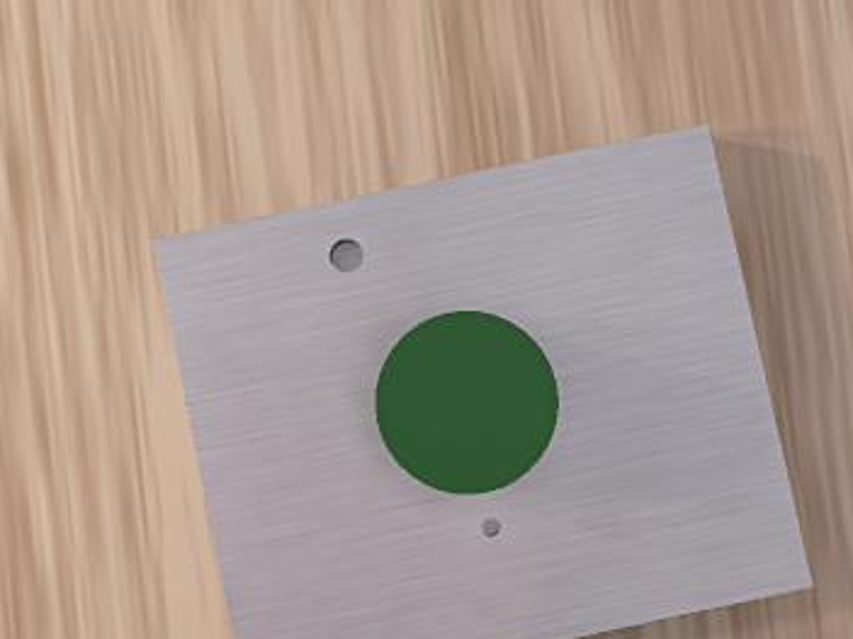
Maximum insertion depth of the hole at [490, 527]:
6mm
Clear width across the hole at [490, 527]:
6mm
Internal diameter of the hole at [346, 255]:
11mm
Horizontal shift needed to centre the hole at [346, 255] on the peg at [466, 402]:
61mm
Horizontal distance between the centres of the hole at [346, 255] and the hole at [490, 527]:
100mm
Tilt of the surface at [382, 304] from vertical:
90°
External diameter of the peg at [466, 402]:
55mm
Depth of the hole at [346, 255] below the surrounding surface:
13mm
